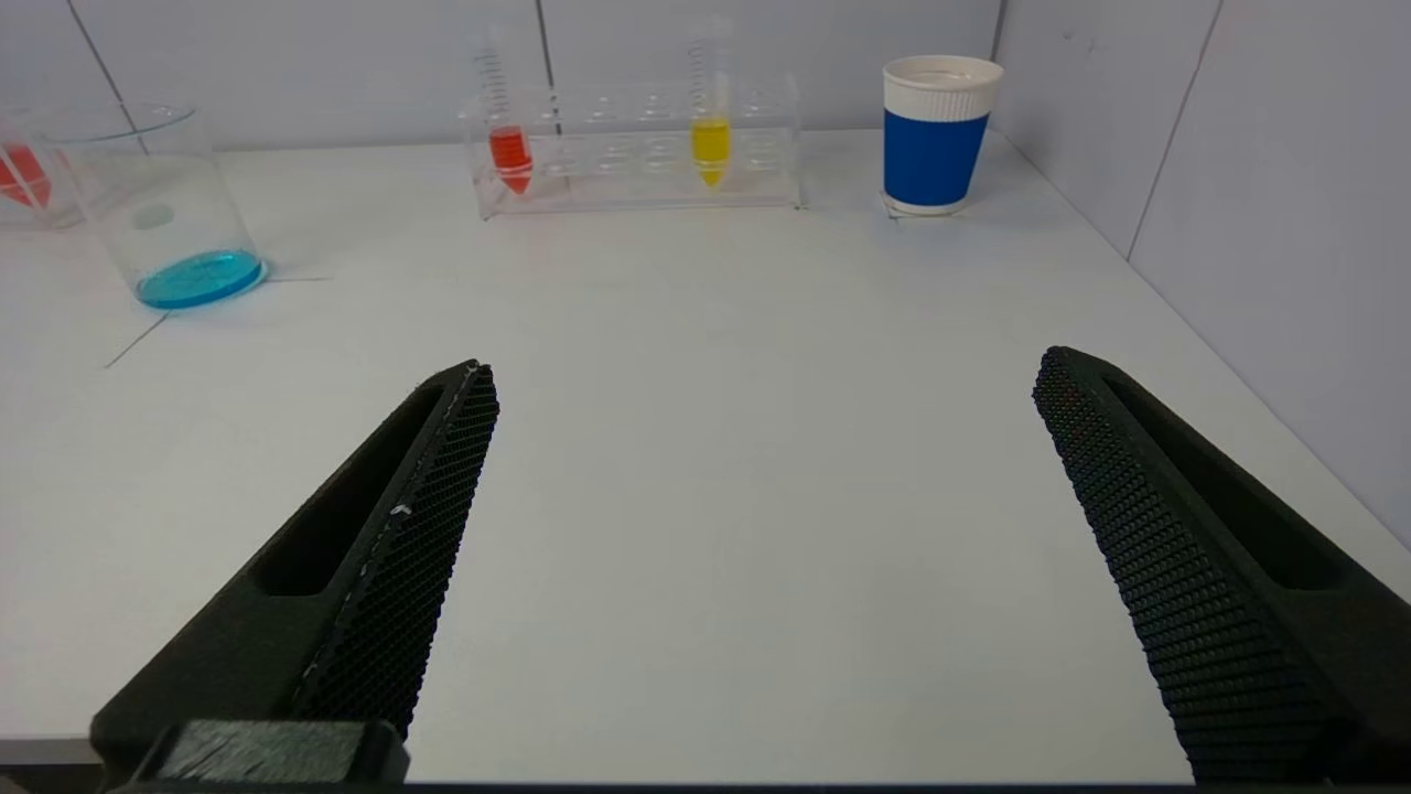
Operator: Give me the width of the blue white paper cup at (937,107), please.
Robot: 63 millimeters
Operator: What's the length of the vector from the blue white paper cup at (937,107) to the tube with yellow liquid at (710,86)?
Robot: 259 millimeters
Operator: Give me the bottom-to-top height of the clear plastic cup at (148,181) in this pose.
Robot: 103 millimeters
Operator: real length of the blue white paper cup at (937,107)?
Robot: 106 millimeters
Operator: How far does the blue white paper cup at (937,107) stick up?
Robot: 90 millimeters
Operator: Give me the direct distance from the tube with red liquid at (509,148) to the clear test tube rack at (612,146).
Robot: 146 millimeters
